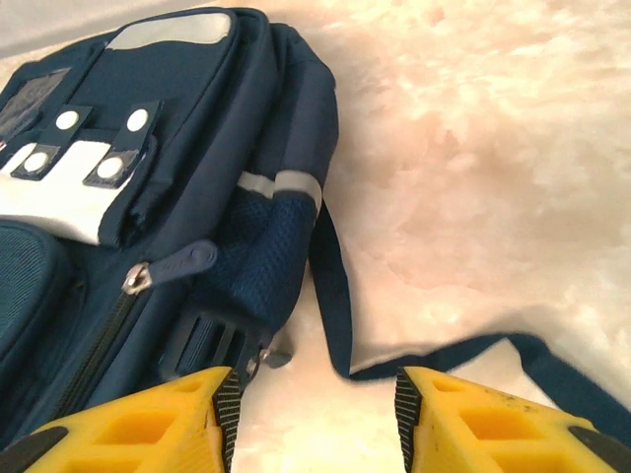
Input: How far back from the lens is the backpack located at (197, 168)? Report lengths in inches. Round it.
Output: The backpack located at (197, 168) lies at roughly 8 inches from the camera.
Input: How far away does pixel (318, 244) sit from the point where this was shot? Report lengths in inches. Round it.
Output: Looking through the camera, pixel (318, 244) is about 10 inches away.
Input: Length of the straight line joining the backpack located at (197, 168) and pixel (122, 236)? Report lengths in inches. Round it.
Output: The straight-line distance between the backpack located at (197, 168) and pixel (122, 236) is 2 inches.
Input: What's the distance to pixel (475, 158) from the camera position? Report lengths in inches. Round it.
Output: The scene depth at pixel (475, 158) is 10 inches.
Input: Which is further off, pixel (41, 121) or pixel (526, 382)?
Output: Checking pixel (41, 121) against pixel (526, 382), the farther from the camera turns out to be pixel (41, 121).
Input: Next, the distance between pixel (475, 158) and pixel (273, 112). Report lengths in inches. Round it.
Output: The estimated distance from pixel (273, 112) to pixel (475, 158) is 5 inches.
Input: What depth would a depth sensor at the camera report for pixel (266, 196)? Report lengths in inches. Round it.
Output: From the look of it, pixel (266, 196) is 8 inches from the camera.
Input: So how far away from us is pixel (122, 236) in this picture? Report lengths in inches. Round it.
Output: Measured from the camera, pixel (122, 236) is 7 inches away.
